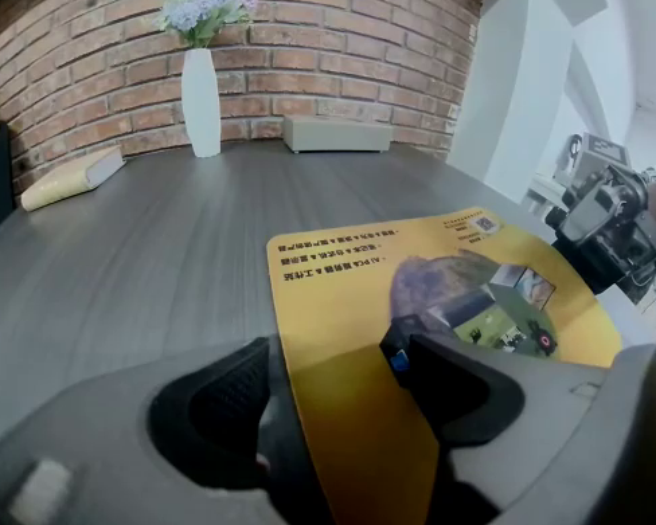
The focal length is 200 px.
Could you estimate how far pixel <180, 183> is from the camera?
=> I'd say 0.258 m.
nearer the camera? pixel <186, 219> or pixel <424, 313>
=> It looks like pixel <424, 313> is nearer.
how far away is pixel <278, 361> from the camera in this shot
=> It's about 0.108 m away.
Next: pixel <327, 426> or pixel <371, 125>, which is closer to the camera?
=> Pixel <327, 426>, it seems.
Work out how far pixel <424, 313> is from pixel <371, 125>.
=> That's roughly 0.432 m.
